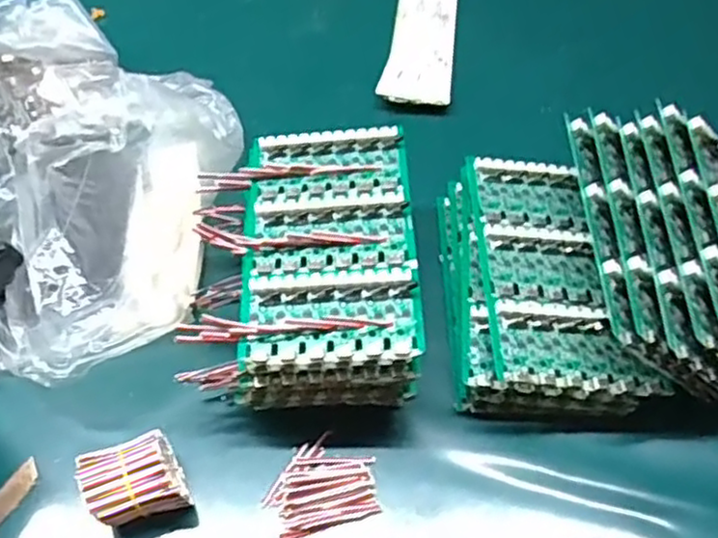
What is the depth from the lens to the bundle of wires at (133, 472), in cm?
41.9
